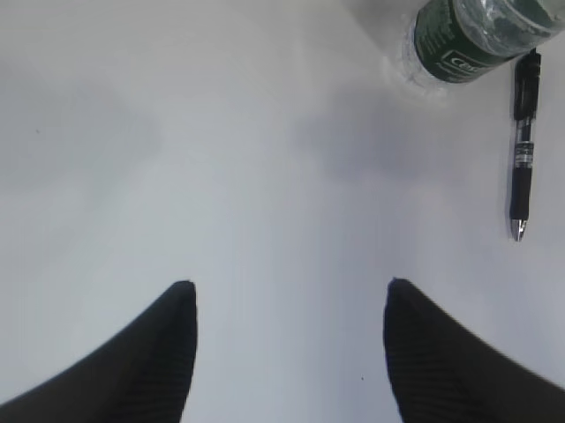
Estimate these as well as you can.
Q1. Trimming one side off the image so that the bottle near column 457, row 39 stays in, which side goes, the left or right?
A1. left

Q2. Which gripper side, right or left, should face the bottle near column 457, row 39 for a sideways push, as the camera sees it?
A2. right

